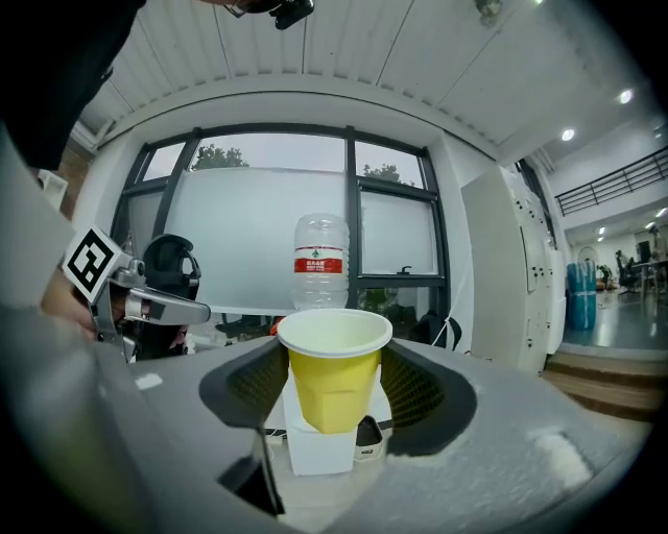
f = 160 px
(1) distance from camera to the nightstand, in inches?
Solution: can't see any nightstand
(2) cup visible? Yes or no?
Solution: yes
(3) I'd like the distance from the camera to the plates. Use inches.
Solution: no plates in this image
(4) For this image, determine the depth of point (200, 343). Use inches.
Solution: ~39 inches
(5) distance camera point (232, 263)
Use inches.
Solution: ~42 inches
